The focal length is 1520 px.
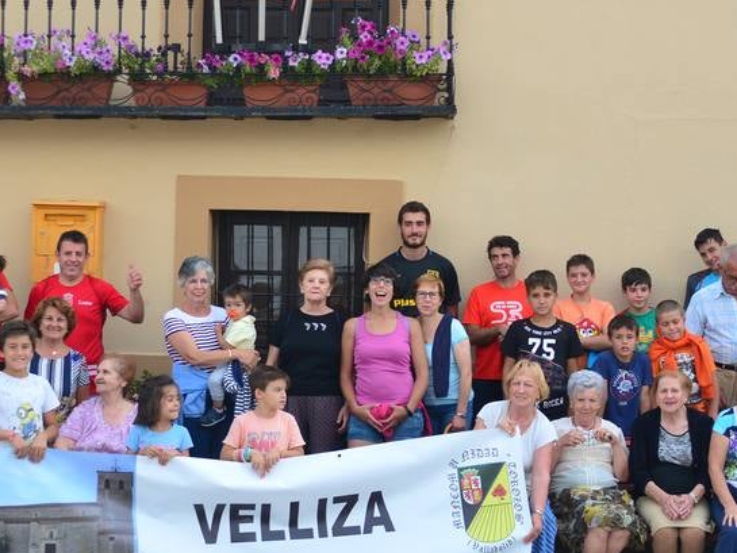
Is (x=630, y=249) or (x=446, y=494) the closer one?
(x=446, y=494)

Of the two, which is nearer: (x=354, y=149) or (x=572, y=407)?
(x=572, y=407)

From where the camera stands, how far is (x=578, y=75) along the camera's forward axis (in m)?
9.87

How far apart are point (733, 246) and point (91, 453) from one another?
13.1 feet

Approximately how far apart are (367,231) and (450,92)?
1.10 metres

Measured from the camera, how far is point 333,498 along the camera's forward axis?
8047 millimetres

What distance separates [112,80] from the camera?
31.5 ft

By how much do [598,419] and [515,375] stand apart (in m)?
0.54

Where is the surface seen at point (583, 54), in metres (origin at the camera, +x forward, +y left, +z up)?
(9.86, -1.39, 1.44)

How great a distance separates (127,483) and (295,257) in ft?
8.86

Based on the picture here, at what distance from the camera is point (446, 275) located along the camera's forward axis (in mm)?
9188

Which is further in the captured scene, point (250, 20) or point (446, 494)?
point (250, 20)

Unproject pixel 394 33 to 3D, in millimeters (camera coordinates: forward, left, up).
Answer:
(9527, -160, 1529)

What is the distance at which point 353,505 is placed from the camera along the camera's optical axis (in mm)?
8069

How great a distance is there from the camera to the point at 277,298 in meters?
10.2

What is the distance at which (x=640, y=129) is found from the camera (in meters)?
9.86

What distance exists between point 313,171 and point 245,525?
2.77m

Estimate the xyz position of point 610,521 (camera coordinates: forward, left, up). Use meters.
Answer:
(8.06, -1.26, -1.28)

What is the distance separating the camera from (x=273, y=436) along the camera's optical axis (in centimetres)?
801

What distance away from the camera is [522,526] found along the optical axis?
8039 mm

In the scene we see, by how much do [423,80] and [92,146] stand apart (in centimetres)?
221
